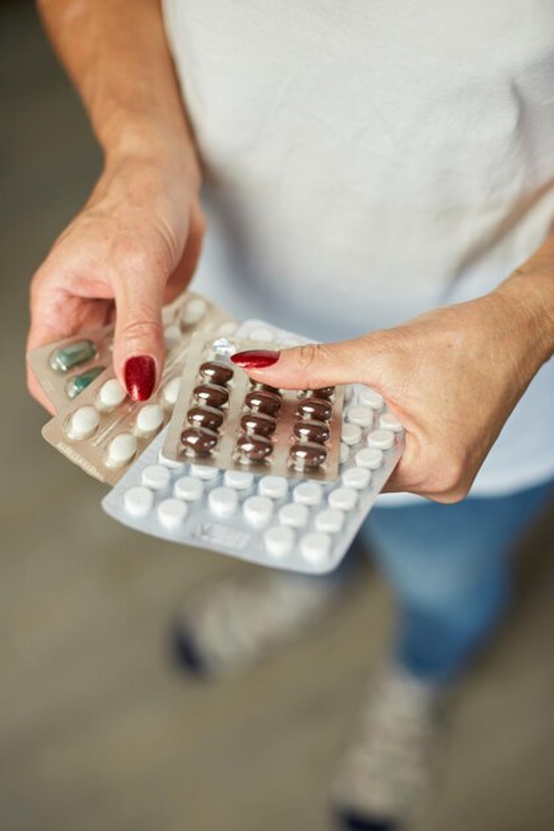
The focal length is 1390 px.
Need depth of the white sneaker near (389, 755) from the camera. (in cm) It's roughly 139.9 cm from the lens.
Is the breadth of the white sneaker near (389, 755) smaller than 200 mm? Yes.
